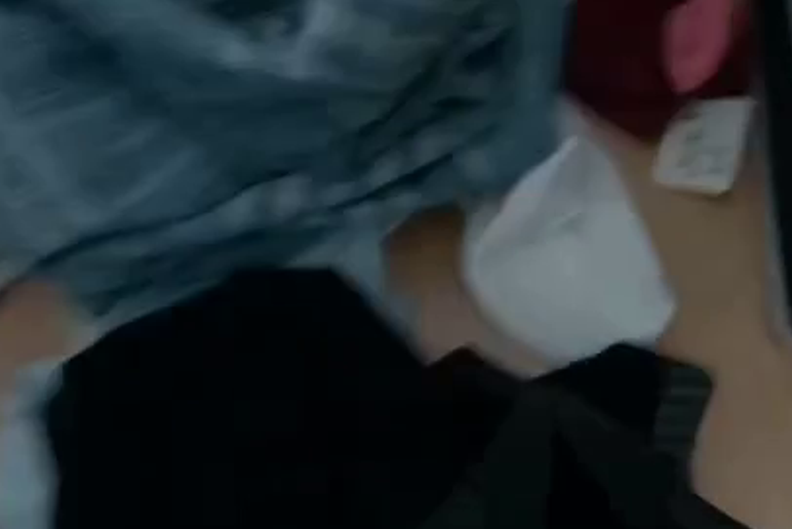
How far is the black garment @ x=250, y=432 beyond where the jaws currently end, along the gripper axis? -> 99 millimeters
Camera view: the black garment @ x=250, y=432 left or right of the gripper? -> left
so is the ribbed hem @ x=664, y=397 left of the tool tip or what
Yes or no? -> no
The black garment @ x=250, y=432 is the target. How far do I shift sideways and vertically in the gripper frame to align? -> left 95 millimeters / down 61 millimeters
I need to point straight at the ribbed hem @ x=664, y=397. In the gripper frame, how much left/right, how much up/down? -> right 58 millimeters / down 61 millimeters
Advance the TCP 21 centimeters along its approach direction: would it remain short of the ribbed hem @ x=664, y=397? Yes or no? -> no
